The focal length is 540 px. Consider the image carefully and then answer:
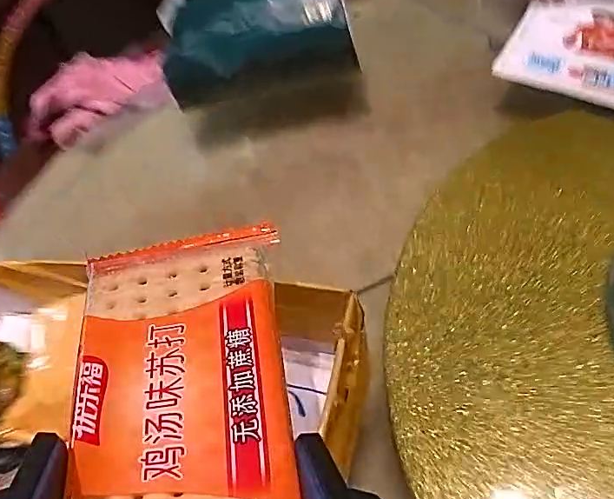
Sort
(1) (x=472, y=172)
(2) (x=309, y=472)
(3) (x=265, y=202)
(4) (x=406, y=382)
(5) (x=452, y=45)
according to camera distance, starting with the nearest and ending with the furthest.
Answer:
(2) (x=309, y=472), (4) (x=406, y=382), (1) (x=472, y=172), (3) (x=265, y=202), (5) (x=452, y=45)

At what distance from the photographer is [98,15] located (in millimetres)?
1268

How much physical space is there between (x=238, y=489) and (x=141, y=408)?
0.033 meters

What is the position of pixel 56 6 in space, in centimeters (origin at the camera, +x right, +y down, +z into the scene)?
(-59.0, -63.5, 114.9)

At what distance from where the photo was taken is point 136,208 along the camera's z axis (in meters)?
0.387

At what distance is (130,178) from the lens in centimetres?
41.9

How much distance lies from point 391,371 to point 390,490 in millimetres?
50

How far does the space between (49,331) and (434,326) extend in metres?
0.168

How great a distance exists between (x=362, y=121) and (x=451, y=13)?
198mm

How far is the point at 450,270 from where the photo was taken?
0.251m

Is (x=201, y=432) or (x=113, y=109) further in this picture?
(x=113, y=109)

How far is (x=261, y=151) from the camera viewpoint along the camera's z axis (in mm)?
394

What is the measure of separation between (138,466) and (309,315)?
0.104 meters

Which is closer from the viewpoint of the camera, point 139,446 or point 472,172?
point 139,446

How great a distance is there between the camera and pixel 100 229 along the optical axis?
1.252ft

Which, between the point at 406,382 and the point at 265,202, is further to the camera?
the point at 265,202

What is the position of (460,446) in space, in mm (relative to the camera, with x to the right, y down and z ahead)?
(63, 73, 193)

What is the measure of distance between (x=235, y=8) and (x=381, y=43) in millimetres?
166

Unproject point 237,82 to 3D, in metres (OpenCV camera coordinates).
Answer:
(-0.047, -0.123, 0.379)

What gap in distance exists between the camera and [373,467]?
0.214m

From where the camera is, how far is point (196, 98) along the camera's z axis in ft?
1.275

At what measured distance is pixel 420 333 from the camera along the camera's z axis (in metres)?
0.232

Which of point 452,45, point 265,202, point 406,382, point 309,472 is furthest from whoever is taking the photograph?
point 452,45
